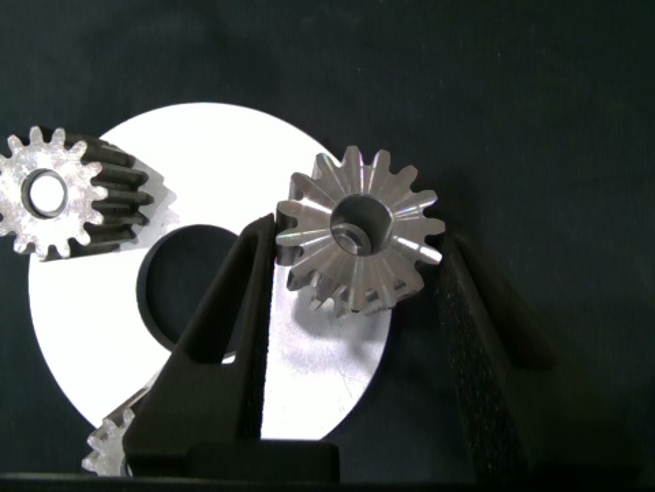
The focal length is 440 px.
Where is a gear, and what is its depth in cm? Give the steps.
Location: (337, 237)
Edge pixels: (280, 230), (444, 230)
Apparent size = 444 - 280 = 164 px
Actual size: about 4.1 cm
Distance from the camera = focal length * actual size / apparent size = 440 * 4.1 / 164 = 11.0 cm
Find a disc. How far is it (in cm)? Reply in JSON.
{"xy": [220, 155], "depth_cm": 15.9}
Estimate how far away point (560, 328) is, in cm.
16.6
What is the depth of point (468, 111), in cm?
16.2
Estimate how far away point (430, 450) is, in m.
0.172
